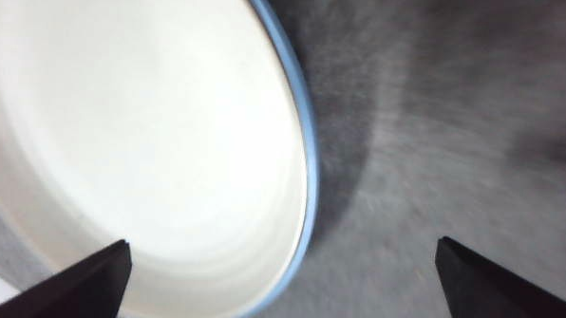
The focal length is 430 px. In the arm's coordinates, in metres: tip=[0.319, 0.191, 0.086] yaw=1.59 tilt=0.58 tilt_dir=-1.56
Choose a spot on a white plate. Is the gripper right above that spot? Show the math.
White plate: at (140, 117)
Where the gripper would land: (364, 183)
Offset right in the picture: about -0.108 m
Offset up in the picture: about 0.012 m
Picture right, in the arm's axes = (cos(yaw), sin(yaw)) = (cos(1.59), sin(1.59)) = (-0.019, 1.000)
Picture up, in the arm's axes = (-sin(yaw), cos(yaw)) = (-1.000, -0.019)
Move = offset right * picture right + offset up * picture up = -0.108 * (-0.019, 1.000) + 0.012 * (-1.000, -0.019) = (-0.010, -0.108) m
New position = tip + move = (0.319, 0.191) + (-0.010, -0.108) = (0.309, 0.083) m
Length of the move = sqrt((-0.010)^2 + (-0.108)^2) = 0.108 m
Lined up (within 0.02 m)? 0.108 >= 0.02, so no
